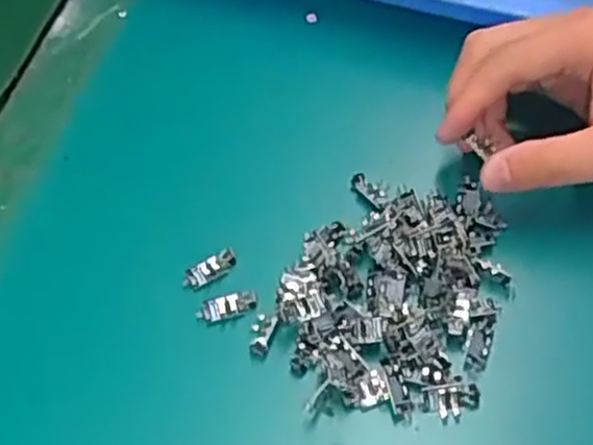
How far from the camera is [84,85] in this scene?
0.459 m

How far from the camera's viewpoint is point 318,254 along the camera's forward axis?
36.0cm

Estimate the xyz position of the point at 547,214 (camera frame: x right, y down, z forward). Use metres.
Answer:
(0.118, -0.004, 0.371)

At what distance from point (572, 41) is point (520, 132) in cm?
9.2

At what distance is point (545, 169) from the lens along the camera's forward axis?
344mm

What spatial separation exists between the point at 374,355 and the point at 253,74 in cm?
20.7

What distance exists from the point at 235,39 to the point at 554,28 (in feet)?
0.666

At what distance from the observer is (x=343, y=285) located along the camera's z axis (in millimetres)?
357

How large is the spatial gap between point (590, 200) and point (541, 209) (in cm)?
2.3

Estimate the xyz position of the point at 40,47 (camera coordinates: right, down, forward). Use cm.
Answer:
(-15.1, -10.3, 47.3)

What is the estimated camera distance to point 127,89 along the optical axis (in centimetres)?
46.4

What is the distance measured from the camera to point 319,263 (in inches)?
14.10

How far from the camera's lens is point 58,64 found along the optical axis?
1.525 ft

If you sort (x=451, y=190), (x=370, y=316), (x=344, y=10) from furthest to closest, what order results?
(x=344, y=10) → (x=451, y=190) → (x=370, y=316)

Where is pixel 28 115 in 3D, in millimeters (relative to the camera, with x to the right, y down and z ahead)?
(-147, -59, 443)

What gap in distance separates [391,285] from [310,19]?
0.192 m

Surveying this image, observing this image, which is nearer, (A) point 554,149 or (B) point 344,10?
(A) point 554,149

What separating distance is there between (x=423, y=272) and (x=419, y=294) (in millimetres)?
10

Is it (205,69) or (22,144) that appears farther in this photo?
(205,69)

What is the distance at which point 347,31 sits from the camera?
18.61 inches

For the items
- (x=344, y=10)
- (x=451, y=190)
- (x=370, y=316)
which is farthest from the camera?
(x=344, y=10)

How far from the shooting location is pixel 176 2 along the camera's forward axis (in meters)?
0.491
